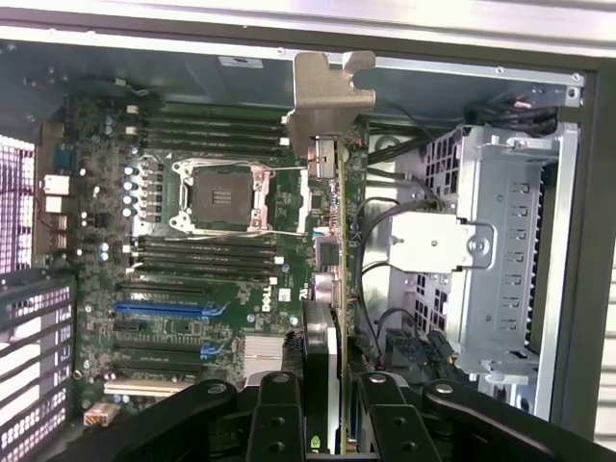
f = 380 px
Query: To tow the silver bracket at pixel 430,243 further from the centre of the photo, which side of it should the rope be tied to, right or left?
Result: right
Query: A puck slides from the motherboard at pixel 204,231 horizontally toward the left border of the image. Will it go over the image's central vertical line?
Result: no
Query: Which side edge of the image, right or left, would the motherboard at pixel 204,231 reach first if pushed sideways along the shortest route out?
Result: left
